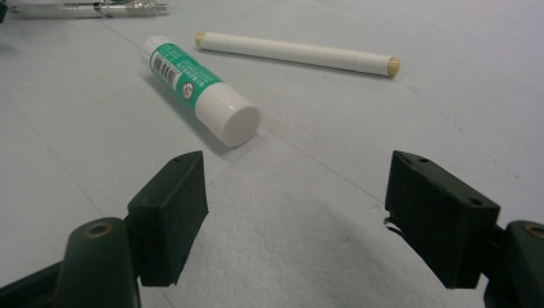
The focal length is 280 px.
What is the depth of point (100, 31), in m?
0.240
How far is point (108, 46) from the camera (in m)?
0.224
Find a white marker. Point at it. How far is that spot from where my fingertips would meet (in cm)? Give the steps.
Where the fingertips would meet: pixel (293, 169), depth ≈ 11.2 cm
White marker: pixel (295, 53), depth ≈ 19.4 cm
Ahead = object depth - fingertip depth = 19.4 - 11.2 = 8.2 cm
Right of the fingertips ≈ 0.8 cm
Down from the fingertips ≈ -7.6 cm
Distance = √(ahead² + right² + down²) = √(8.2² + 0.8² + (-7.6)²) = 11.2 cm
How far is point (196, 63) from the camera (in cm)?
16.4
